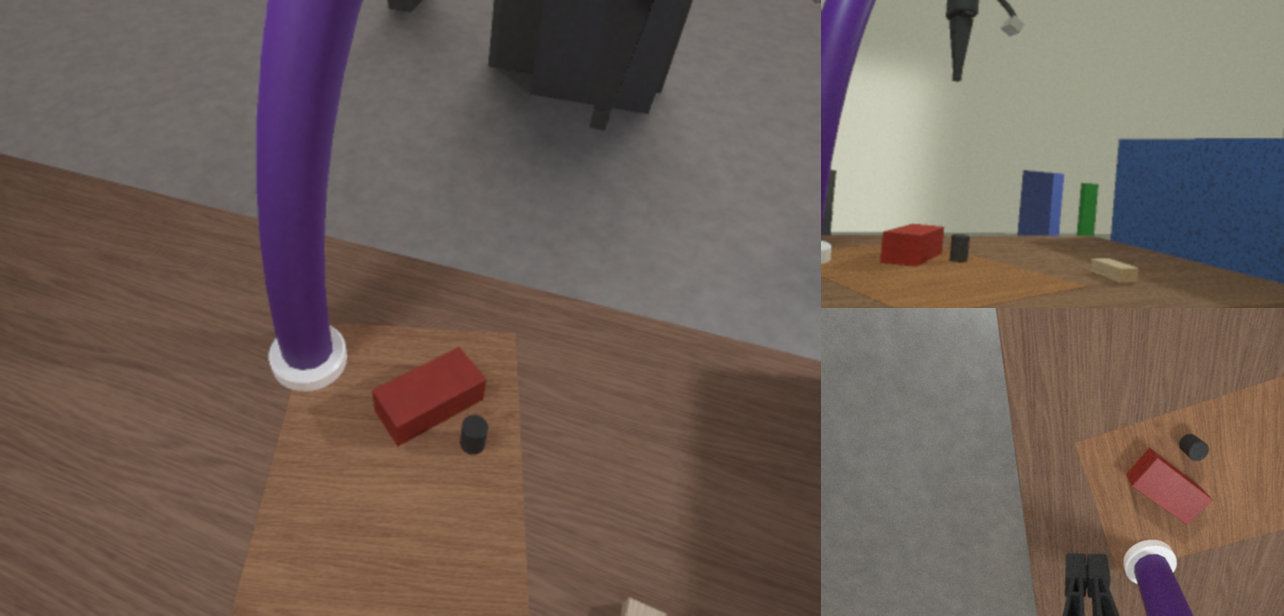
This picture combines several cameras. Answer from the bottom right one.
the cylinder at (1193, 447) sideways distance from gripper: Right 6.0 inches.
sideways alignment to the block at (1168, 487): Right 4.9 inches.
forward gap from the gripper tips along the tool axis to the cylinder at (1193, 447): 10.2 inches.
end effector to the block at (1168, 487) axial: 9.9 inches.
